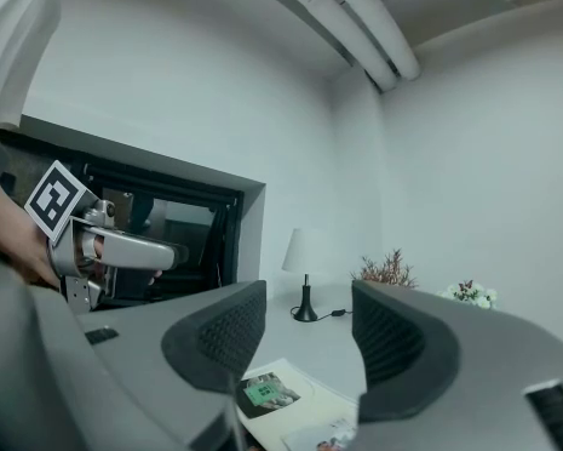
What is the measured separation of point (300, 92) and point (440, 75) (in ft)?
3.578

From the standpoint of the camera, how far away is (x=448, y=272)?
838 mm

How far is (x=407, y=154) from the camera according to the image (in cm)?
103.1

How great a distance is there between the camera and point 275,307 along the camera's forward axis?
832mm

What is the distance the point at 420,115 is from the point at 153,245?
154.5 centimetres

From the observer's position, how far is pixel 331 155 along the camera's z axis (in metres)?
1.297

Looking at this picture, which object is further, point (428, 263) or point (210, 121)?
point (428, 263)

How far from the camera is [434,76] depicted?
75.7cm

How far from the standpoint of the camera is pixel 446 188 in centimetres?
83.5

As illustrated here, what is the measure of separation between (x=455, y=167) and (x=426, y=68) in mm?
858

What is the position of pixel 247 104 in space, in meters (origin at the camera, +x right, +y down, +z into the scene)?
(-0.213, -0.666, 0.886)

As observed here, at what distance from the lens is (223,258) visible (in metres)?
1.205

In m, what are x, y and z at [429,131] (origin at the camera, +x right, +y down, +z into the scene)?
(1.001, -0.608, 0.877)

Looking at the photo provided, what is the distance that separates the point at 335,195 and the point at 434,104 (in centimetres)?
100.5

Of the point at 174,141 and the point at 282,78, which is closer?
the point at 174,141

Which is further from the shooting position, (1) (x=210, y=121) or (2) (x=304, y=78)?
(2) (x=304, y=78)

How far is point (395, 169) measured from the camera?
3.673 ft

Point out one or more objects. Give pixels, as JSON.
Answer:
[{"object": "green packet", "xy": [268, 389]}, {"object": "pink packet", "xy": [328, 447]}]
